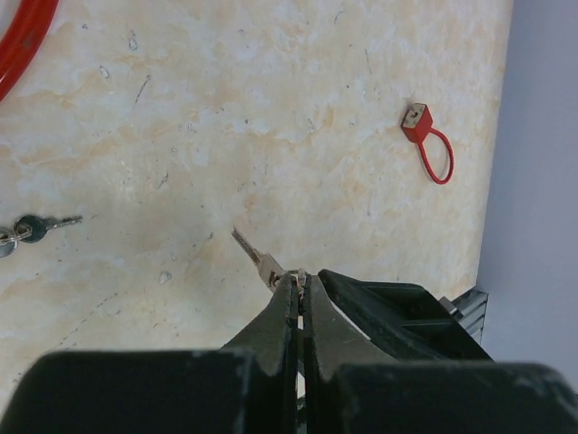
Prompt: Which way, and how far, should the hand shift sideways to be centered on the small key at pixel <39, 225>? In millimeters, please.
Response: Something like 139mm to the left.

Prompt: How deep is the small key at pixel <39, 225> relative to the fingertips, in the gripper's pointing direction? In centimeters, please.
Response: Approximately 5.0cm.

